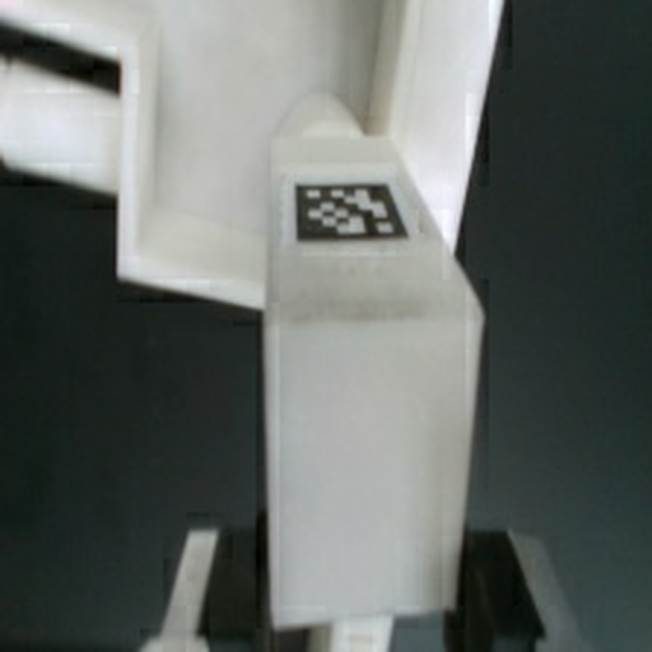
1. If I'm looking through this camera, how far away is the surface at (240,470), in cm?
Around 17.6 cm.
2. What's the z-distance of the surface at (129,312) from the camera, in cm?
I'd estimate 15.6 cm.
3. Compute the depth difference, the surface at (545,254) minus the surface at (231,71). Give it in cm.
It's 3.3 cm deeper.
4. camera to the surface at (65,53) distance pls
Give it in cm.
13.5 cm, roughly.
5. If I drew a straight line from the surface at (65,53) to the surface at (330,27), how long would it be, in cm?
Around 7.8 cm, point to point.
